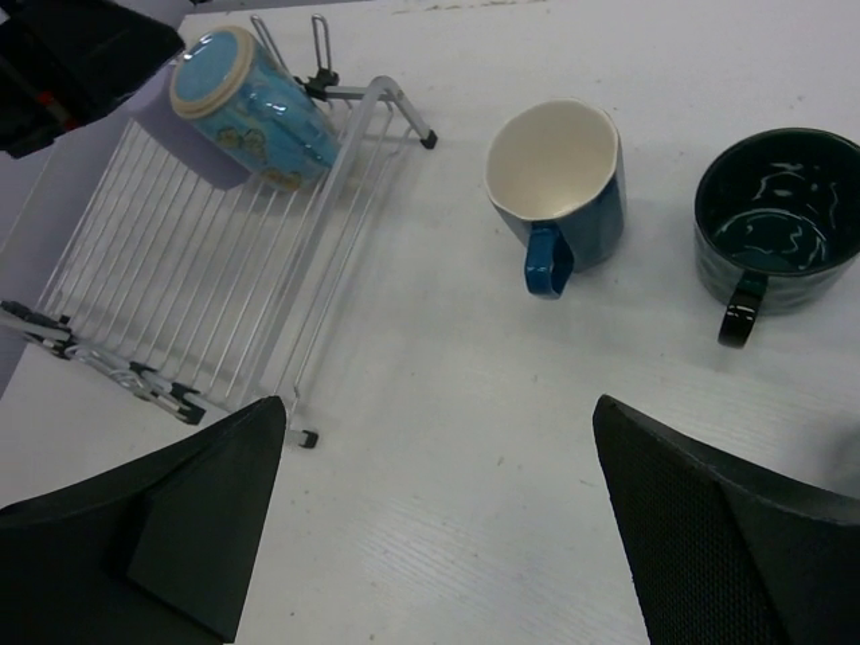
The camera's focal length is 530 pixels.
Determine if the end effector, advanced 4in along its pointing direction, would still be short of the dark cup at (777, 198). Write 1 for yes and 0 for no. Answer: 1
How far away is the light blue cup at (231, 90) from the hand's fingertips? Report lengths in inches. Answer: Around 13.2in
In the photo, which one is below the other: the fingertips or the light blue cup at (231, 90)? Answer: The fingertips
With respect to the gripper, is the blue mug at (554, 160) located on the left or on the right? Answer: Right
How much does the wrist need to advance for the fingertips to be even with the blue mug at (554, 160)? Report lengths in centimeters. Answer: Around 20.0cm
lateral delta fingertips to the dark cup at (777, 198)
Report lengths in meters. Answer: 0.217m to the right
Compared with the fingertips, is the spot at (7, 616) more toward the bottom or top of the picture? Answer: Bottom
